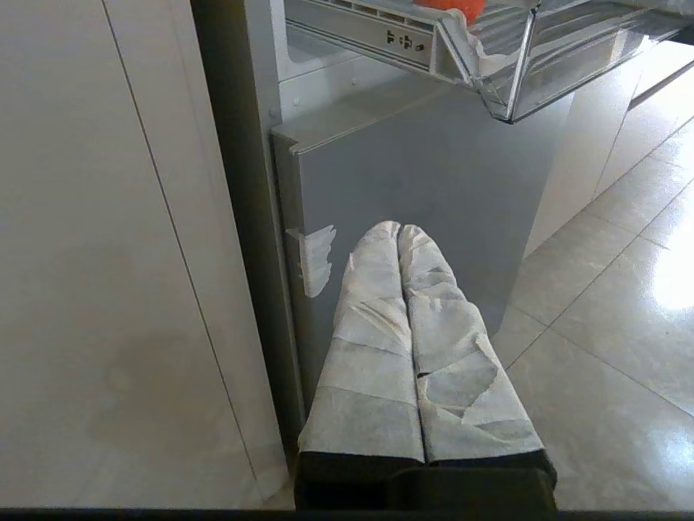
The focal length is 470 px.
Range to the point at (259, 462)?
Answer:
34.4 inches
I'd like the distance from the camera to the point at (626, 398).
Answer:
48.1 inches
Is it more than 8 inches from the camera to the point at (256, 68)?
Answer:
yes
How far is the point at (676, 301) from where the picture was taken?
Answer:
57.6 inches
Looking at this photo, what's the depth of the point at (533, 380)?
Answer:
49.2 inches
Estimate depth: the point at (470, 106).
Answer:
25.3 inches
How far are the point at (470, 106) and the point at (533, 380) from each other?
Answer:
34.4 inches
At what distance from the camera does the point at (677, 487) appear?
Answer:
41.9 inches
